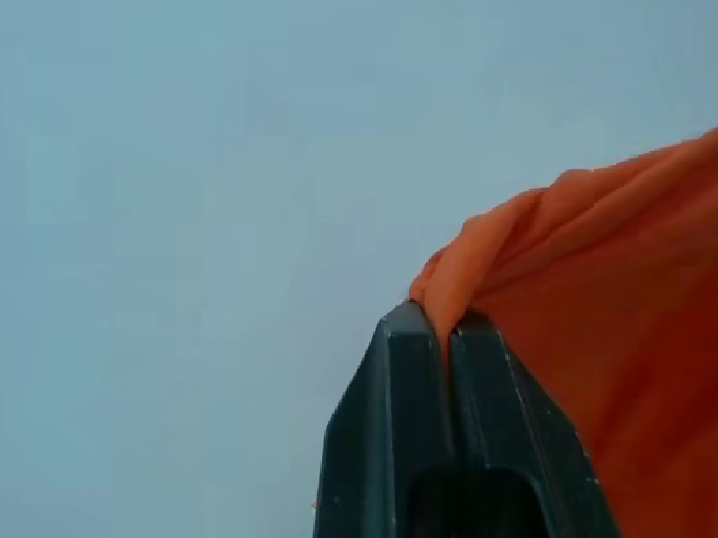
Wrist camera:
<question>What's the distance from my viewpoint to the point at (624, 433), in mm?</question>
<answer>about 127 millimeters</answer>
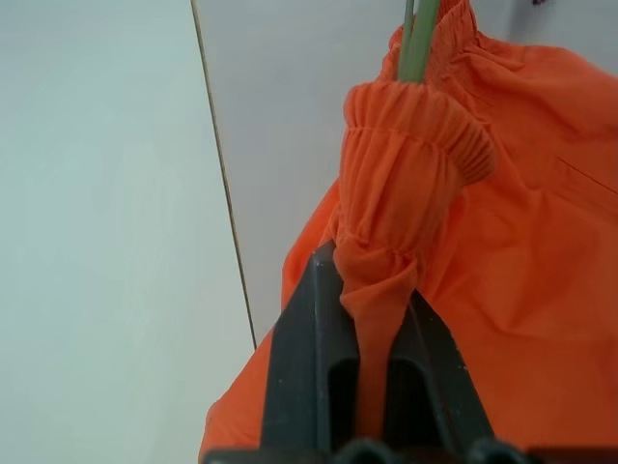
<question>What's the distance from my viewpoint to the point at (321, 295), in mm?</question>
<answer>about 66 millimeters</answer>
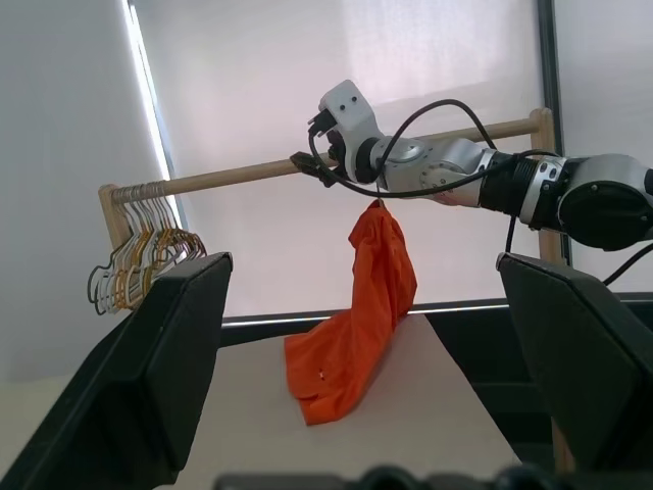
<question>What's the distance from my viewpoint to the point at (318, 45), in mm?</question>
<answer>about 1109 millimeters</answer>
